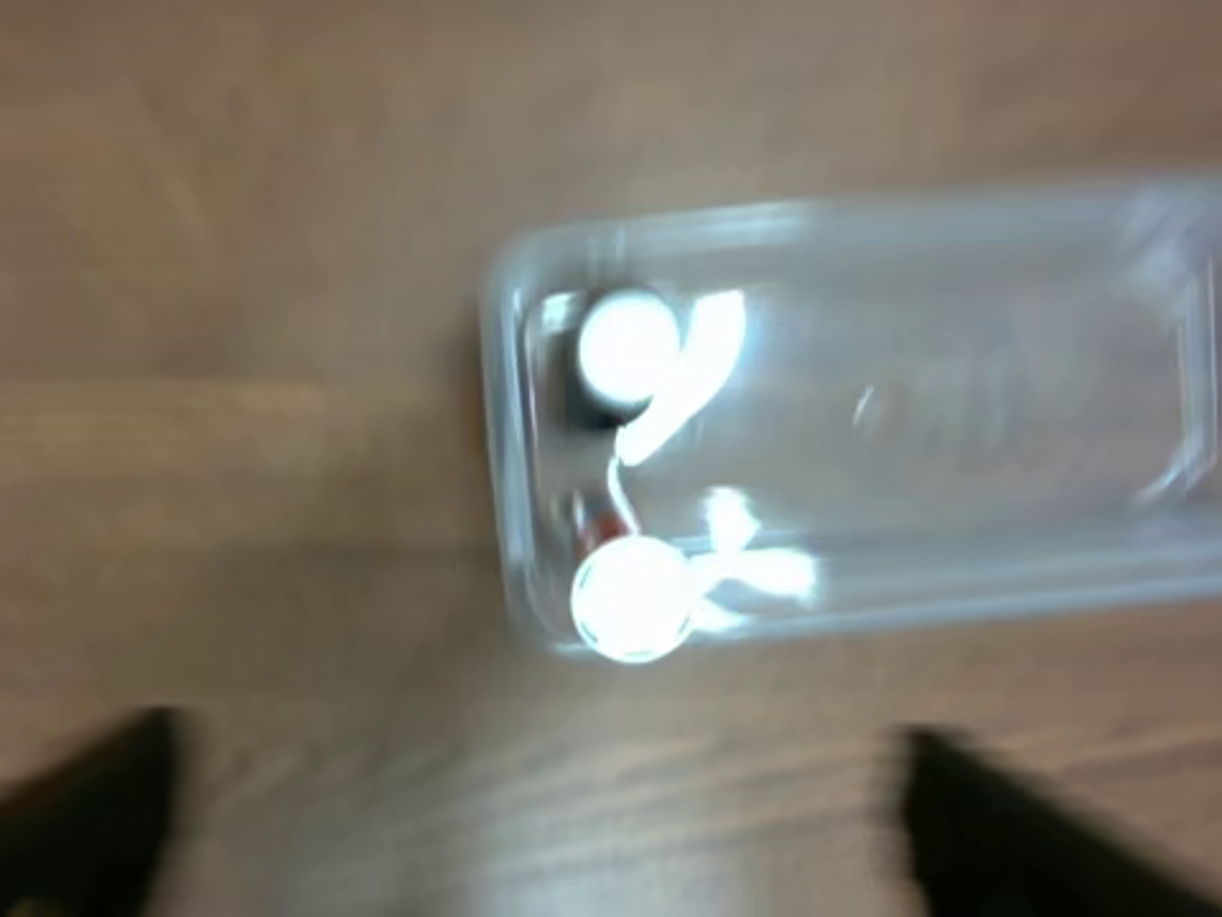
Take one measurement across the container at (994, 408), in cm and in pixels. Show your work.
True span ≈ 18.0 cm
Opposite edges: (907, 201), (950, 616)
Span in the image = √((950 − 907)² + (616 − 201)²) = 417 px
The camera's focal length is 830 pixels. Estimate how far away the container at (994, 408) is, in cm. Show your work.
Depth = focal length × true span ÷ span in the image = 830 × 18.0 ÷ 417 = 35.8 cm
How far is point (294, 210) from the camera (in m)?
0.34
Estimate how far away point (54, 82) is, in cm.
33.8
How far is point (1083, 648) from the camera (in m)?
0.36
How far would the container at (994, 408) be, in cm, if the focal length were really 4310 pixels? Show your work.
Depth = focal length × true span ÷ span in the image = 4310 × 18.0 ÷ 417 = 186.0 cm
